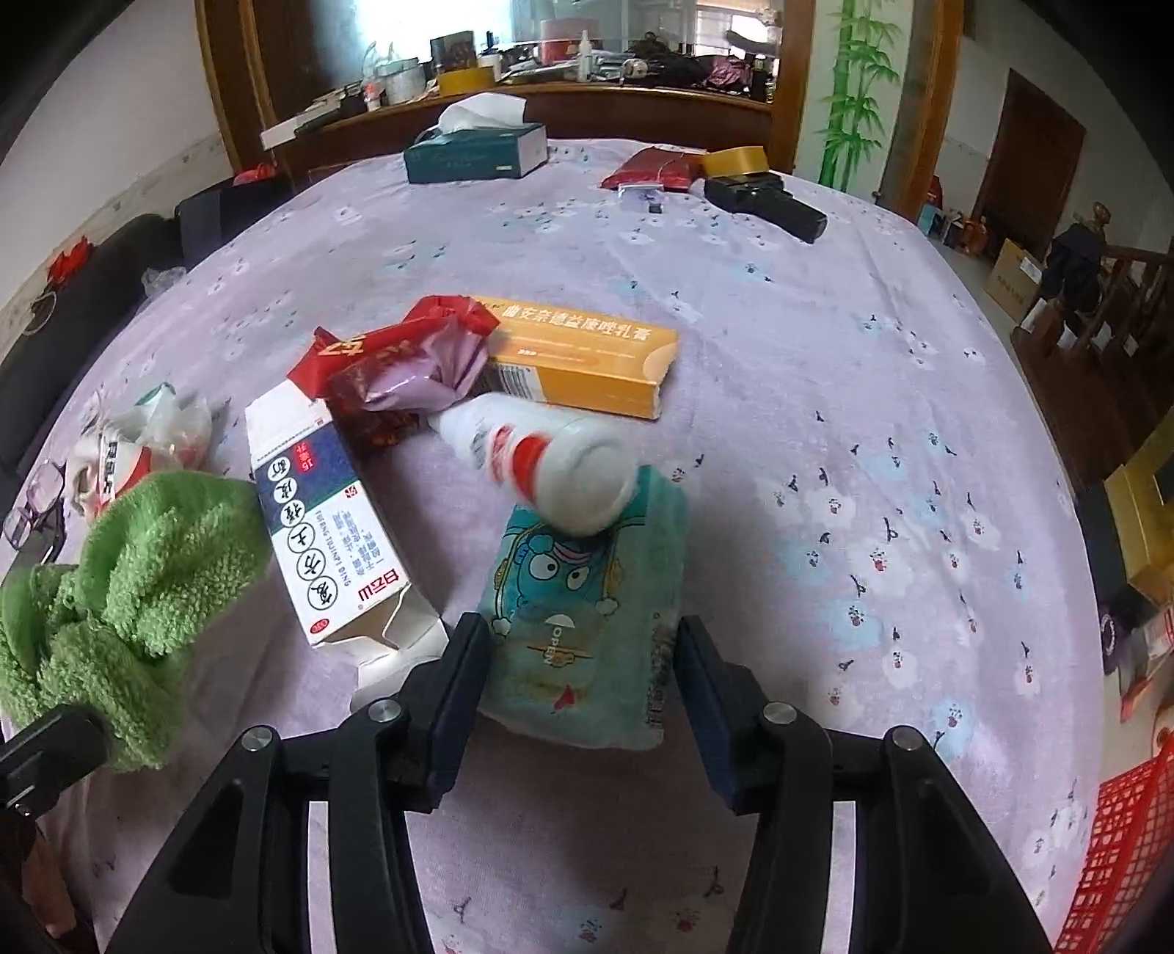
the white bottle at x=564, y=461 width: 26 millimetres.
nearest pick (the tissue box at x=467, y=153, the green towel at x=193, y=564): The green towel.
